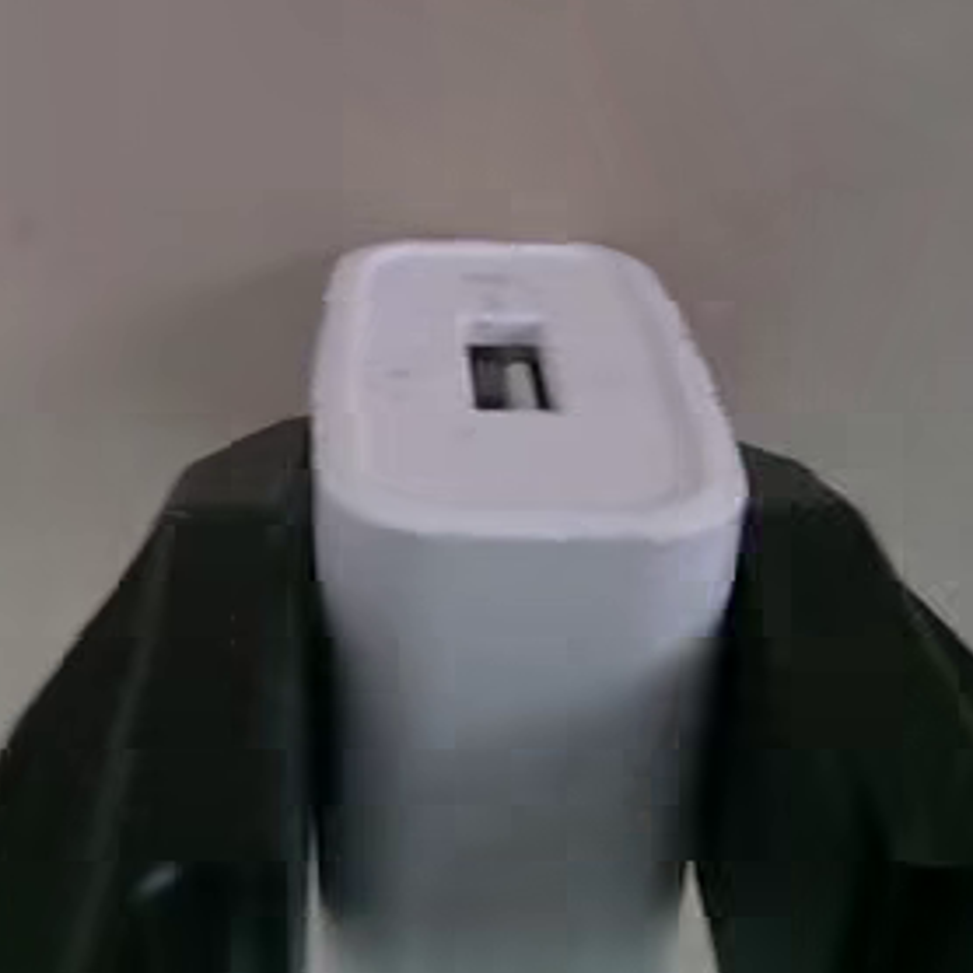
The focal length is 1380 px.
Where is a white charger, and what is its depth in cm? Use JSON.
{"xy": [509, 565], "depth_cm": 7.2}
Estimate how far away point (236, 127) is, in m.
0.103
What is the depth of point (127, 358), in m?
0.113
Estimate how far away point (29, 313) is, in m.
0.113
